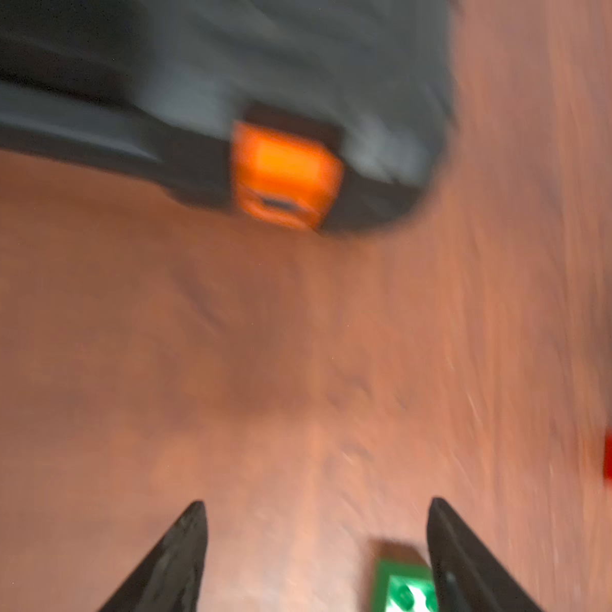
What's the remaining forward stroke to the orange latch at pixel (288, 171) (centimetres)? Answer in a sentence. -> To be level with the orange latch at pixel (288, 171), the gripper must still advance 9.0 centimetres.
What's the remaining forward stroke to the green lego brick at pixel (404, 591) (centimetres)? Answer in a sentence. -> To be level with the green lego brick at pixel (404, 591), the gripper must still advance 3.5 centimetres.
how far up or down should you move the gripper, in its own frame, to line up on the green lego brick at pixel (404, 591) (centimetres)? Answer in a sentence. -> The gripper's vertical error to the green lego brick at pixel (404, 591), expressed in its own frame, is 11.1 centimetres down.
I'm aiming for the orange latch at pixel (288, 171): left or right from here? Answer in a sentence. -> With the gripper as reference, the orange latch at pixel (288, 171) sits to the left.
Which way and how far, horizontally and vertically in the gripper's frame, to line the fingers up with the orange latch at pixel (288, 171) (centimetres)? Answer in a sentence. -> The alignment correction needed for the orange latch at pixel (288, 171) in the gripper frame is 1.3 centimetres left and 7.4 centimetres up.
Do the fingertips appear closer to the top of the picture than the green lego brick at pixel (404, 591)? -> Yes.
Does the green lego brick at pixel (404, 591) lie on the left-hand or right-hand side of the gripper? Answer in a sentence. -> With the gripper as reference, the green lego brick at pixel (404, 591) sits to the right.
